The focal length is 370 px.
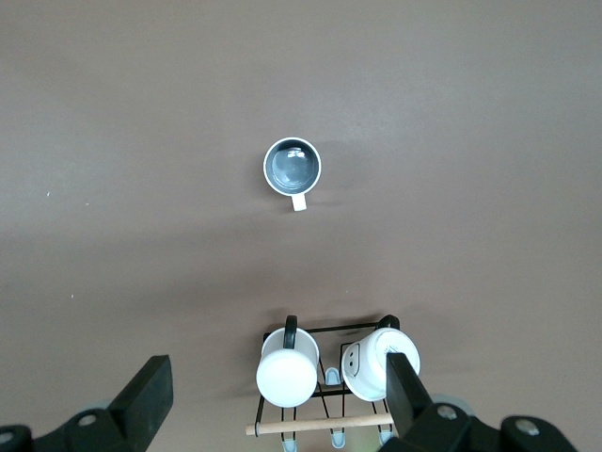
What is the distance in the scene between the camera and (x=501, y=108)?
23.29 inches

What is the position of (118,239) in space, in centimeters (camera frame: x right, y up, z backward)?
(-32.5, -2.1, -63.9)

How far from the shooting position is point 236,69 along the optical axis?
58.5 centimetres

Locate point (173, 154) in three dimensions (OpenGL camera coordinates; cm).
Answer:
(-21.9, 12.2, -61.1)

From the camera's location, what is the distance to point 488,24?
569 mm

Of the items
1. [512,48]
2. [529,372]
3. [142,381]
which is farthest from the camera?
[529,372]

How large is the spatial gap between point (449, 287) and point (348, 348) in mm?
213

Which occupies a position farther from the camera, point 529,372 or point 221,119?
point 529,372

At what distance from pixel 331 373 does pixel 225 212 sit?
31.8 cm

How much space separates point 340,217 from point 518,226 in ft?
1.015

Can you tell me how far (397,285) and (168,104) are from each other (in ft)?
1.631

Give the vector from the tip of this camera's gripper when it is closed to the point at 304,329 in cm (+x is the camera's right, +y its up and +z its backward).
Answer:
(1.2, -12.6, -50.1)

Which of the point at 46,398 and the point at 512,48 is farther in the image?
the point at 46,398

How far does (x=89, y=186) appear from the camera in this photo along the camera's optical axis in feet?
2.041

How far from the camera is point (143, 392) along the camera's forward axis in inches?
4.85

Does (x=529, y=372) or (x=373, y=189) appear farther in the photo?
(x=529, y=372)

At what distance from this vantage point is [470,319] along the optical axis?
0.659 meters

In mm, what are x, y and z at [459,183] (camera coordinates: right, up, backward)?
(264, 75, -615)

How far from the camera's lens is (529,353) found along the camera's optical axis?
670 mm

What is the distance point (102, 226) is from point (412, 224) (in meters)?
0.540

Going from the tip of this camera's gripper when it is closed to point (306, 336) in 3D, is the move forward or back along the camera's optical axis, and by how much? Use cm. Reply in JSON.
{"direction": "forward", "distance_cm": 45.0}

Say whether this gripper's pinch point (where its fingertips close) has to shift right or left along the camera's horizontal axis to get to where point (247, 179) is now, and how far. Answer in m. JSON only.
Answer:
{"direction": "left", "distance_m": 0.083}

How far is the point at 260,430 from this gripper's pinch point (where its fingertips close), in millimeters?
444

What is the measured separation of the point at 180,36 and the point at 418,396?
630 millimetres

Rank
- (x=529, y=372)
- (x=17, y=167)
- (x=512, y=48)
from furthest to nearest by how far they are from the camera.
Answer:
(x=529, y=372)
(x=17, y=167)
(x=512, y=48)

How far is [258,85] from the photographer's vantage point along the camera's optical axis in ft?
1.934

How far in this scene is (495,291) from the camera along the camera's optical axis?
0.648 m
